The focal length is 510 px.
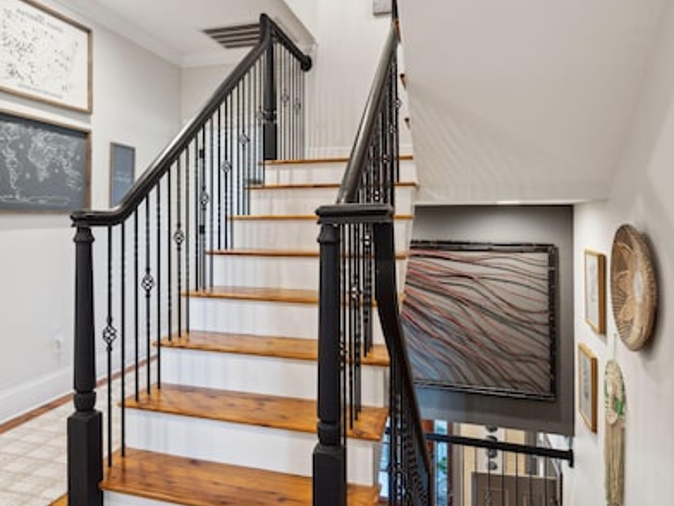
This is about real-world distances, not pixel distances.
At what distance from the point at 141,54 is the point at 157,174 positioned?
252 centimetres

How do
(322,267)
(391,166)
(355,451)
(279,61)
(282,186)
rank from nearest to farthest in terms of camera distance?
(322,267) < (355,451) < (391,166) < (282,186) < (279,61)

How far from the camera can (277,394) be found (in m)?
2.12

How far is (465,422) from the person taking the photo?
174 inches

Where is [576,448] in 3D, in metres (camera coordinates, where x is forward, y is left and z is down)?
(4.05, -1.74, 1.42)

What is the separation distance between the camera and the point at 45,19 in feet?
9.69

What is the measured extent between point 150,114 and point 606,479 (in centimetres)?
399

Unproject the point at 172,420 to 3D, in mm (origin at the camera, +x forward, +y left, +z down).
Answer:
(1940, 629, 635)

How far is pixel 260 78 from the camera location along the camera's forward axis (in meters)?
3.78

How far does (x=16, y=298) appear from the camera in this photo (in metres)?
2.91

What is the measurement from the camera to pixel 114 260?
3785 mm

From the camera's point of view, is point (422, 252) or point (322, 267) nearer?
point (322, 267)

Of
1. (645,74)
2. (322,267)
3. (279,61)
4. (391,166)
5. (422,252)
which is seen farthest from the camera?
(422,252)

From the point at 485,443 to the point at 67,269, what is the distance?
350 cm

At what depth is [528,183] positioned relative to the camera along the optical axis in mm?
2866

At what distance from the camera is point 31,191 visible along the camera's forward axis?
2968 mm

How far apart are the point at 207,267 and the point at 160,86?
218 cm

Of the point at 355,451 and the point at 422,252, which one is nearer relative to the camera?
the point at 355,451

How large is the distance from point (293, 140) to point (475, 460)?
323 centimetres

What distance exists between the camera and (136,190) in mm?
1863

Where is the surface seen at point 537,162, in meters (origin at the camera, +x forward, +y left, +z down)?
(2.72, -1.01, -0.47)

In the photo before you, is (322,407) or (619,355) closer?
(322,407)

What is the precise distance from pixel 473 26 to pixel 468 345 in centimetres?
291
